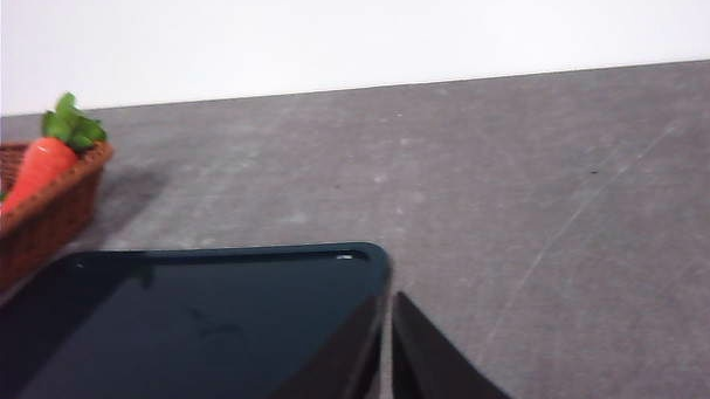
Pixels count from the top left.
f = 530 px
### How deep is the carrot at pixel (68, 131) relative to the fingertips, in the gripper's pointing direction in mm? Format: JSON
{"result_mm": 329}

### In which direction and by how much should the end effector translate sideways to align with the carrot at pixel (68, 131) in mm? Format: JSON Positive means right.
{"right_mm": -266}

